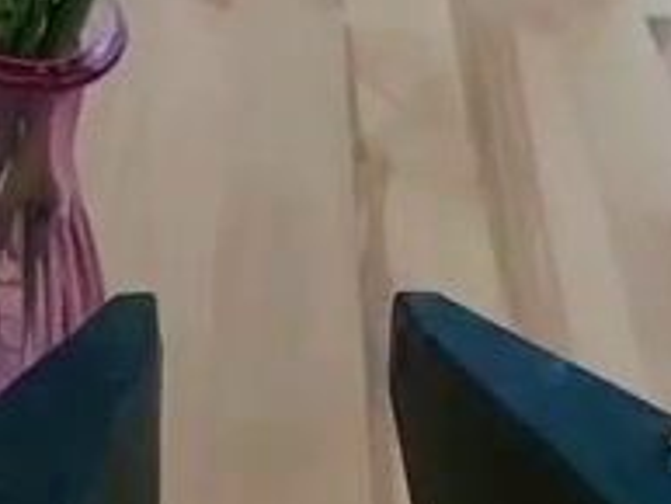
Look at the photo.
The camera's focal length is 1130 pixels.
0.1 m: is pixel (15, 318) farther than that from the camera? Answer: yes
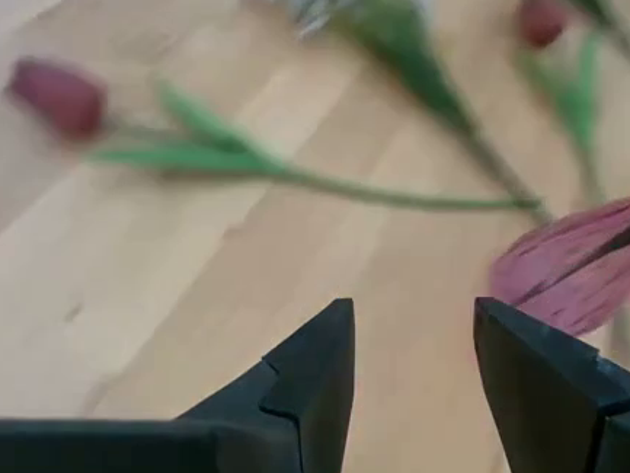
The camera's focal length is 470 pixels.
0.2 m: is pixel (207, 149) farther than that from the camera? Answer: yes
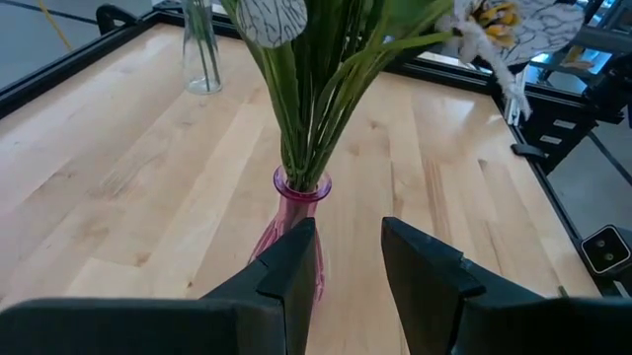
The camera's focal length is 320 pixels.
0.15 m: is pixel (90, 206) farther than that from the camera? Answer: yes
